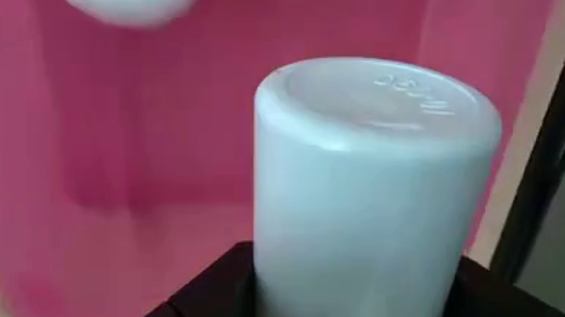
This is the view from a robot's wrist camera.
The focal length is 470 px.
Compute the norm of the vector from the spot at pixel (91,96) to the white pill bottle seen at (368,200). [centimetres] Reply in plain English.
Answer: Taking depth into account, the spot at pixel (91,96) and the white pill bottle seen at (368,200) are 17.0 centimetres apart.
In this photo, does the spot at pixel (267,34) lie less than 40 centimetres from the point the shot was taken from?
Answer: Yes.
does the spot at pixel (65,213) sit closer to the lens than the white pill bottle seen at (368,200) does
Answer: No.
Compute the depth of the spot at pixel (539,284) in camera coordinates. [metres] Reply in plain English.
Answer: The estimated depth of the spot at pixel (539,284) from the camera is 0.332 metres.
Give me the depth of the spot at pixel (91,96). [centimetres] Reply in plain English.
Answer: The depth of the spot at pixel (91,96) is 20.7 centimetres.
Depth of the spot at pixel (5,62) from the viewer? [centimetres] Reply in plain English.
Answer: The range from the camera to the spot at pixel (5,62) is 19.5 centimetres.
